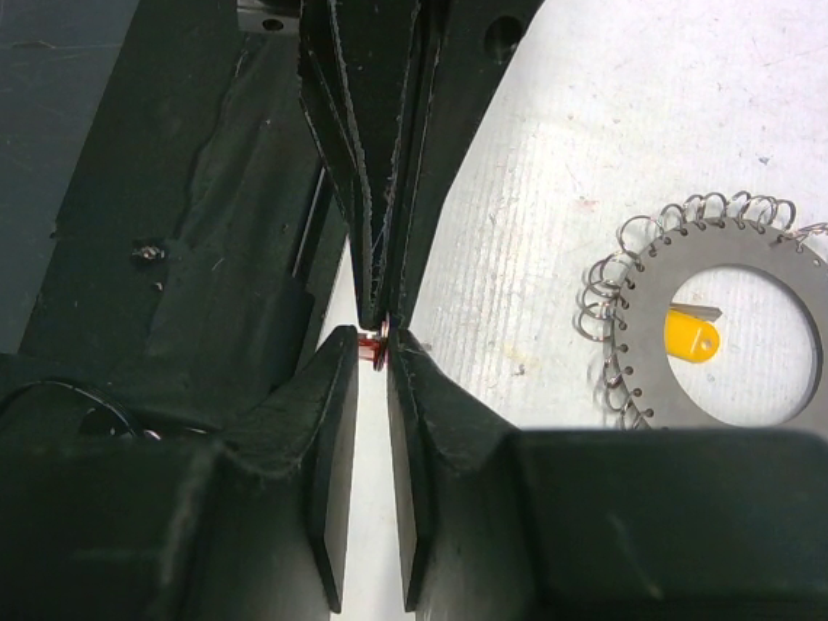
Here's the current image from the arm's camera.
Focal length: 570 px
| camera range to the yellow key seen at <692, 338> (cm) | 29.9 |
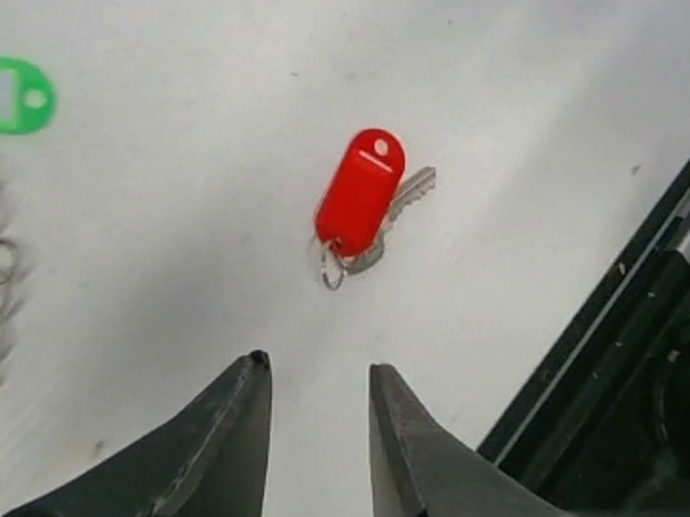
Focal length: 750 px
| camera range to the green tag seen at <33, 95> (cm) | 22.0 |
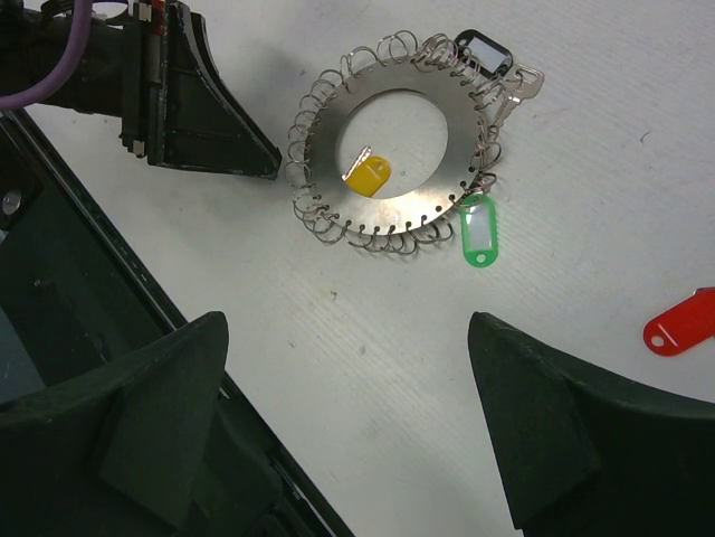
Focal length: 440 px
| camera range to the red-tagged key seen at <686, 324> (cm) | 23.9 |
